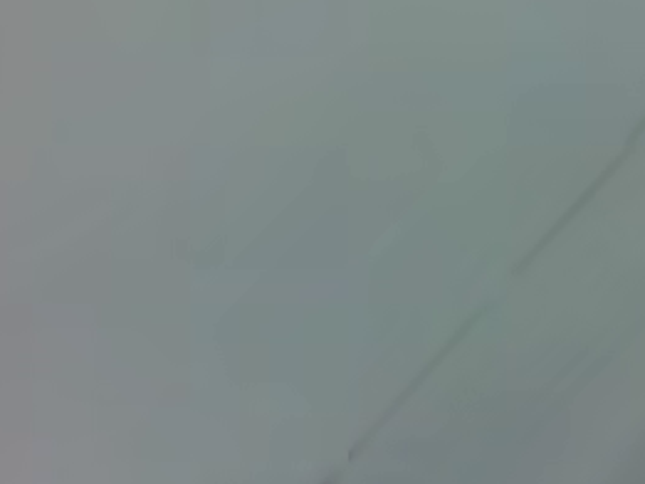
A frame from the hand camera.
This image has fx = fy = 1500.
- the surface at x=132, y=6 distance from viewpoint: 39.5 centimeters.
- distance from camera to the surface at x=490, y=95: 53.2 centimeters.
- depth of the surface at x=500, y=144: 56.2 centimeters.
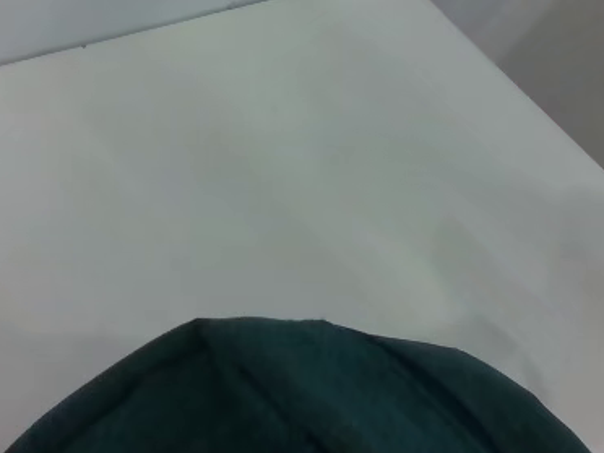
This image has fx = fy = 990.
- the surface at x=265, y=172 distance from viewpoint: 54.0 centimeters.
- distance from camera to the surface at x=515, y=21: 141.7 centimeters.
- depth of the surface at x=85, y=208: 44.8 centimeters.
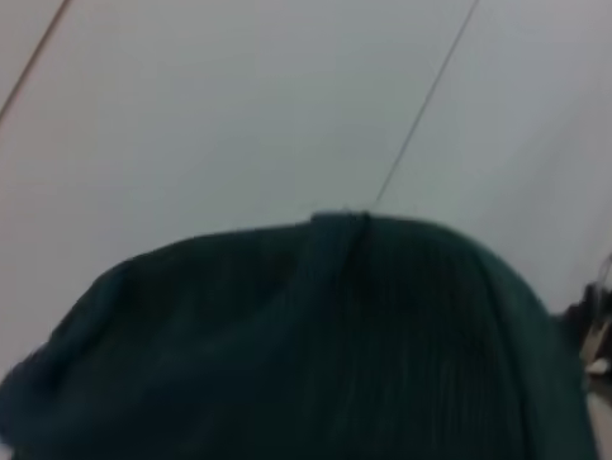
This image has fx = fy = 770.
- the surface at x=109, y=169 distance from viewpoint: 50.0 centimeters.
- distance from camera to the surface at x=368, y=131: 69.1 centimeters.
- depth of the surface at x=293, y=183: 63.7 centimeters.
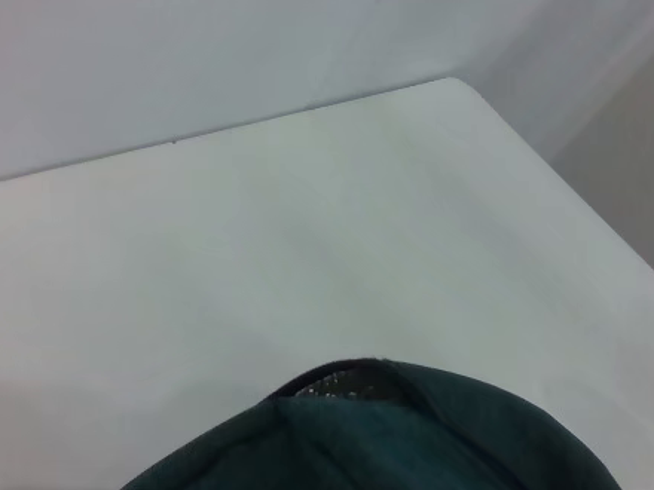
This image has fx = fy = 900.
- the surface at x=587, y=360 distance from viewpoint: 62.2 centimeters.
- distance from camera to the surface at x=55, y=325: 40.1 centimeters.
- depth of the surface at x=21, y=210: 43.2 centimeters.
